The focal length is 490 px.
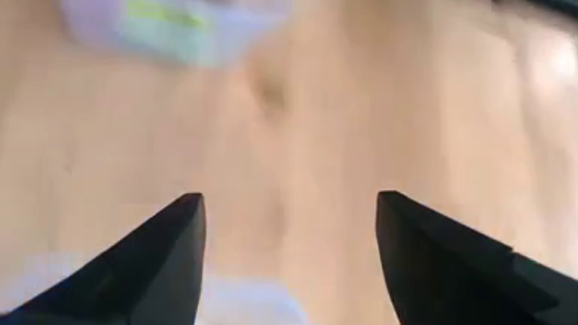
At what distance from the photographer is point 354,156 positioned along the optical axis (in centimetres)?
37.5

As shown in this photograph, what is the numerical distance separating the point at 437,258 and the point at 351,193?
281mm

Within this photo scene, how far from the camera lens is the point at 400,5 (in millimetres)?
454

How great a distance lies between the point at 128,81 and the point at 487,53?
0.345 meters

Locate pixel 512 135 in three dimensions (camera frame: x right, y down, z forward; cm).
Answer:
(19.9, -2.5, 45.6)

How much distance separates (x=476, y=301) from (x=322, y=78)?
32.6cm

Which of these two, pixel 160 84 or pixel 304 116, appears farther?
pixel 304 116

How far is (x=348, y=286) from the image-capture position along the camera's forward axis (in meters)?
0.337

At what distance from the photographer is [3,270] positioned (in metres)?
0.252

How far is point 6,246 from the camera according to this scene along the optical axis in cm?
25.6

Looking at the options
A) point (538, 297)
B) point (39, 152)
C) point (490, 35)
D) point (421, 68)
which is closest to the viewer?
point (538, 297)

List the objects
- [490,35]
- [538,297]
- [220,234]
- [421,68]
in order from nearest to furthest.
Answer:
[538,297]
[220,234]
[421,68]
[490,35]

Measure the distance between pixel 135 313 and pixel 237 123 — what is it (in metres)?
0.285

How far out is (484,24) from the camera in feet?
1.625

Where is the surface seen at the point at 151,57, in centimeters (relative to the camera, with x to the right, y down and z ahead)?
(-9.5, -7.3, 32.6)

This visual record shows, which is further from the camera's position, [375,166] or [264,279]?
[375,166]

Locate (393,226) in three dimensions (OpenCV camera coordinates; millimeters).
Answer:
(20, 12, 98)

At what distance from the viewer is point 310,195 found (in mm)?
348

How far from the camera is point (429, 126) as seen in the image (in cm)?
41.7

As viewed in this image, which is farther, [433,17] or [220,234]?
[433,17]

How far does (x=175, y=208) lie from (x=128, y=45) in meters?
0.249

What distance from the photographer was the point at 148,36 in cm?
29.9

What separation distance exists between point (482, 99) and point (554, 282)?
417 mm
